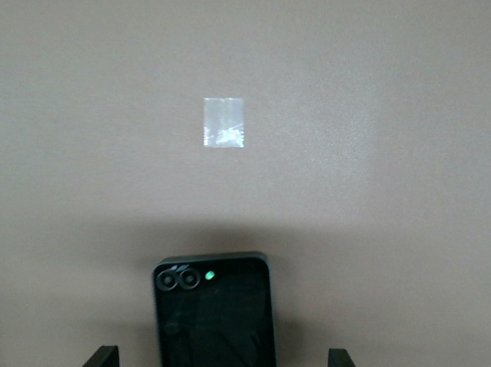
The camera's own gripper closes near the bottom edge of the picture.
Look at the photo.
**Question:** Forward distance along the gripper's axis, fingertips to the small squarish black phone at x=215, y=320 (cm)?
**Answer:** Roughly 4.4 cm

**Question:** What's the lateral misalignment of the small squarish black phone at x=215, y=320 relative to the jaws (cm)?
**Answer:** Left 0.8 cm

